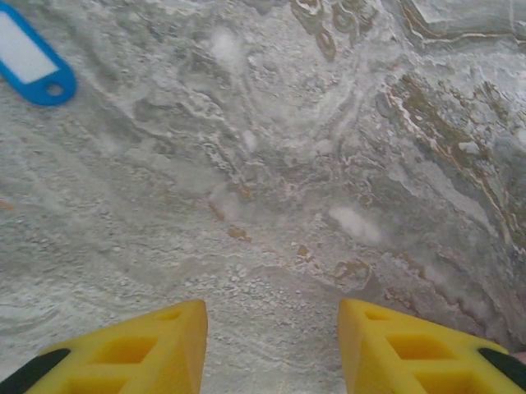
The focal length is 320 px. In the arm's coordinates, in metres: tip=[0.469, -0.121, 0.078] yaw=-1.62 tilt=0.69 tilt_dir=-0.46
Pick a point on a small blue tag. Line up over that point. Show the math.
Small blue tag: pixel (34, 61)
Where the gripper would land: (232, 295)
Offset right in the picture ≈ -0.086 m
Offset up in the picture ≈ 0.094 m
Picture right, in the arm's axes = (cos(yaw), sin(yaw)) = (cos(-1.62), sin(-1.62)) = (-0.049, -0.999)
Picture up, in the arm's axes = (-sin(yaw), cos(yaw)) = (0.999, -0.049)
Move = offset right · picture right + offset up · picture up = -0.086 · (-0.049, -0.999) + 0.094 · (0.999, -0.049) = (0.098, 0.081) m
Goal = tip + move = (0.469, -0.121) + (0.098, 0.081) = (0.567, -0.040) m
Length of the move = √(0.098² + 0.081²) = 0.127 m
Already lined up (within 0.02 m)? 0.127 ≥ 0.02, so no
